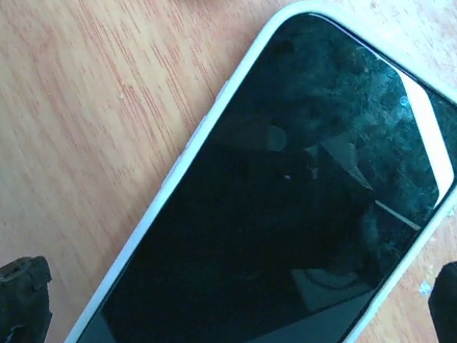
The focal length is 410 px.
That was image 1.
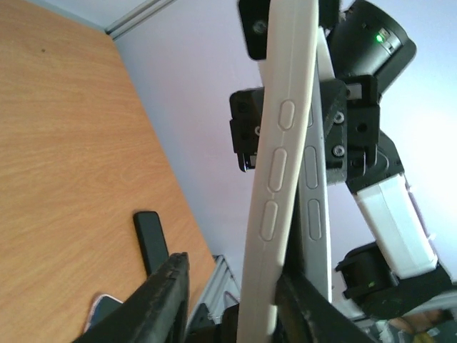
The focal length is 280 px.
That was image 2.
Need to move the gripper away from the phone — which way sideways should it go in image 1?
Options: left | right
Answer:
left
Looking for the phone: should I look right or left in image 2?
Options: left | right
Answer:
left
